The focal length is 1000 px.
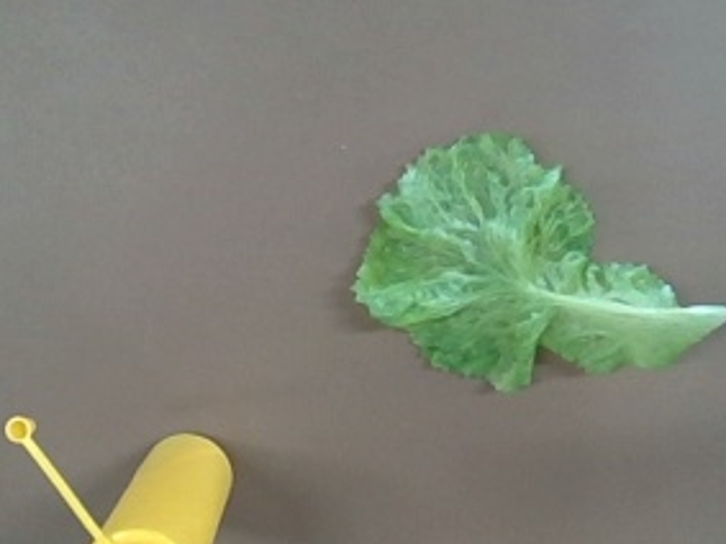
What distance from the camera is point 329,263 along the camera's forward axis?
506 millimetres

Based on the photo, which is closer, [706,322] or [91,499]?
[706,322]

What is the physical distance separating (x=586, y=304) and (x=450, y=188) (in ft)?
0.283

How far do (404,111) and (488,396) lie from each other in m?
0.151

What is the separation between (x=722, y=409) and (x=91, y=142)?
1.150 ft

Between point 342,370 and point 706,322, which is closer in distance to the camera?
point 706,322

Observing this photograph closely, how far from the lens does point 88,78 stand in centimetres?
49.3

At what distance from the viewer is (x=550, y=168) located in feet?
1.647

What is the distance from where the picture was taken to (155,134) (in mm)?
497

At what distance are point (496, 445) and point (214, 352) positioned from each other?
15.5 centimetres

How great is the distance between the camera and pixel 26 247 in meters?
0.503

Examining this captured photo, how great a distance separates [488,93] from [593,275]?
0.104 m

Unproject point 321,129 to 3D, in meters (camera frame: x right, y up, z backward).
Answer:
(-0.021, 0.070, -0.498)

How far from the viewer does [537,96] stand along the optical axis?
19.64 inches

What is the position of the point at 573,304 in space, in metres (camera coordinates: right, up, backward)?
(0.101, -0.016, -0.484)

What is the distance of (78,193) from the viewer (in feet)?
1.640

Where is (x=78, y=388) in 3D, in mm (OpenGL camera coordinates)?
(-150, -61, -512)

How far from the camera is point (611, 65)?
1.633 ft

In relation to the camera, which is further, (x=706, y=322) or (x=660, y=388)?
(x=660, y=388)

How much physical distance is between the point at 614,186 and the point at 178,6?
232mm

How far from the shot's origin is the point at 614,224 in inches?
19.95
